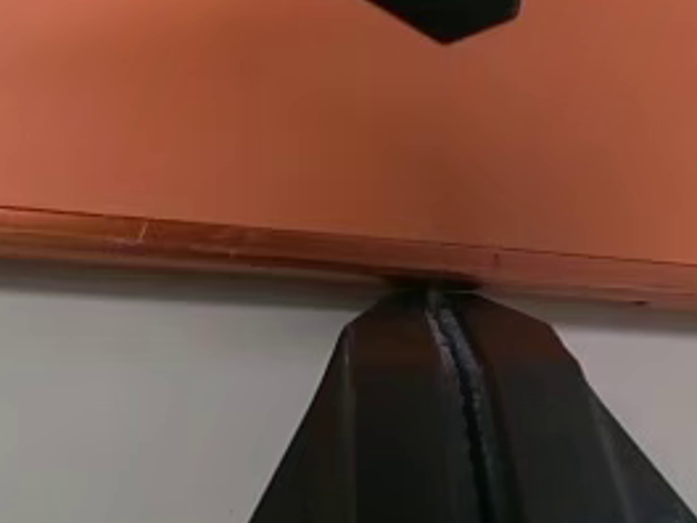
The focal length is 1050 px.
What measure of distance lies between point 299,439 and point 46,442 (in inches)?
1.18

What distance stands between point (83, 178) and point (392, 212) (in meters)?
0.026

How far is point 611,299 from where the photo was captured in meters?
0.100

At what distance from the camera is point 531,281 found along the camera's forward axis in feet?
0.304

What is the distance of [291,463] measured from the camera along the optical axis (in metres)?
0.072

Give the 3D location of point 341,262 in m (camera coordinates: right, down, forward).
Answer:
(-0.001, 0.000, 0.088)

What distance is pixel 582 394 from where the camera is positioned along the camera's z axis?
2.84 inches

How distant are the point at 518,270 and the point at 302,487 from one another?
34 millimetres

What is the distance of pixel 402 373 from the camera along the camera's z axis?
2.89 inches

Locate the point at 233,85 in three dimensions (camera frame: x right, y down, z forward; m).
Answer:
(-0.010, -0.015, 0.088)

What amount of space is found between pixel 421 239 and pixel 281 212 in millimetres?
12

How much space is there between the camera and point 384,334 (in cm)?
7.8

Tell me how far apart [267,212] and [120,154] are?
1.3 centimetres

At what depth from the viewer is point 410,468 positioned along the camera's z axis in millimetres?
65

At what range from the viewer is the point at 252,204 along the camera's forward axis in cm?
8.6

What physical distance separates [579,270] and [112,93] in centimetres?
4.4

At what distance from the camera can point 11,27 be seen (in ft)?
0.280

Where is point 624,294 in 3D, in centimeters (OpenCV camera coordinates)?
(2.6, 0.3, 9.8)
